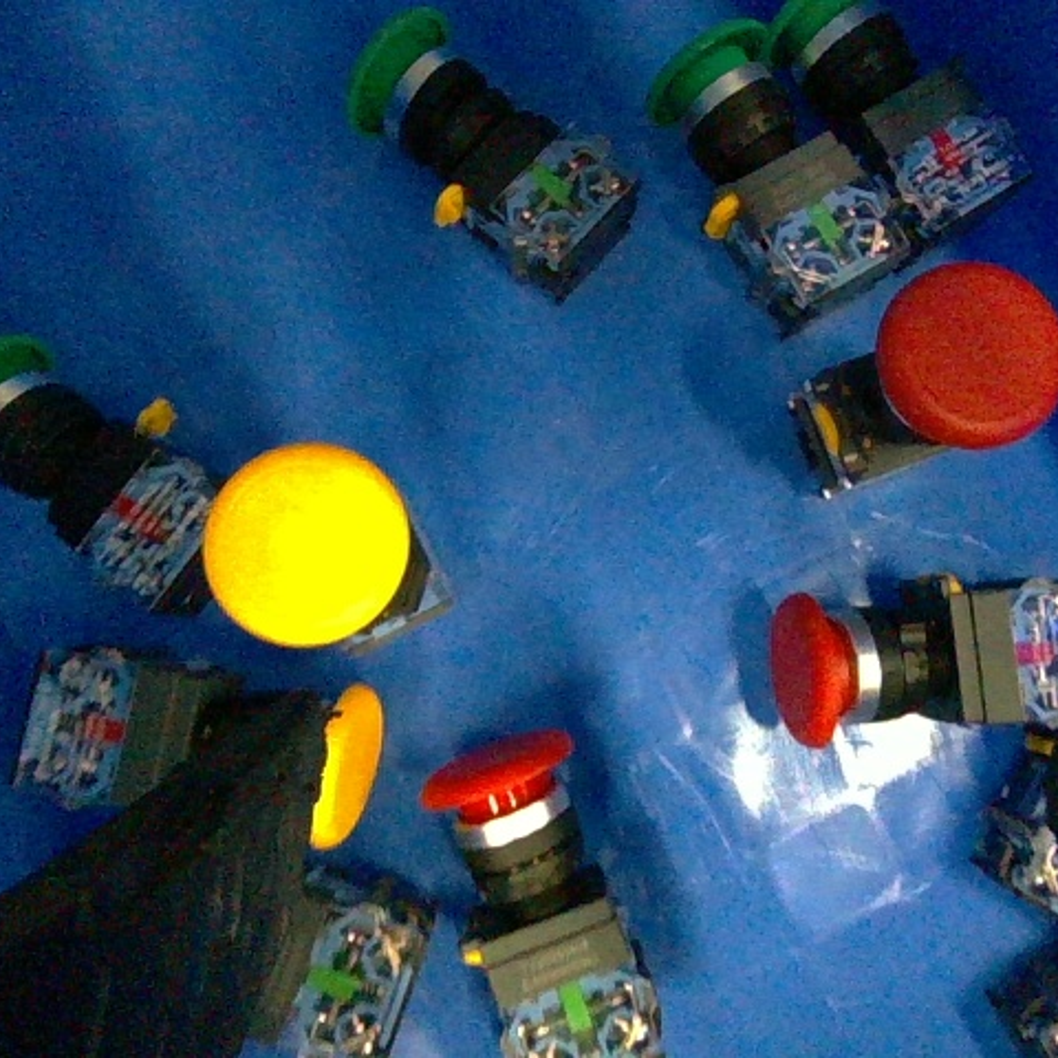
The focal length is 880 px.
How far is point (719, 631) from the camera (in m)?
0.234
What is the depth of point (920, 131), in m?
0.221
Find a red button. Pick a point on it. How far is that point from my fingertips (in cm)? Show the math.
Where the fingertips would meet: at (684, 726), depth ≈ 10.2 cm
Red button: at (503, 776), depth ≈ 19.8 cm
Ahead = object depth - fingertip depth = 19.8 - 10.2 = 9.6 cm
Right of the fingertips ≈ -3.2 cm
Down from the fingertips ≈ 3.2 cm
Straight-line distance = √(ahead² + right² + down²) = √(9.6² + (-3.2)² + 3.2²) = 10.6 cm
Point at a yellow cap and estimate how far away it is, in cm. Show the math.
Location: (307, 523)
Edges: (203, 545), (408, 545)
Size in pixels = 408 - 203 = 205 px
Real size ≈ 3.7 cm
Depth = focal length · real size / size in pixels = 880 · 3.7 / 205 = 15.9 cm
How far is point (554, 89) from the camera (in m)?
0.254
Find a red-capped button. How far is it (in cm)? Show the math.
Location: (973, 347)
Edges: (973, 263), (973, 448)
Size in pixels = 448 - 263 = 185 px
Real size ≈ 3.7 cm
Depth = focal length · real size / size in pixels = 880 · 3.7 / 185 = 17.6 cm
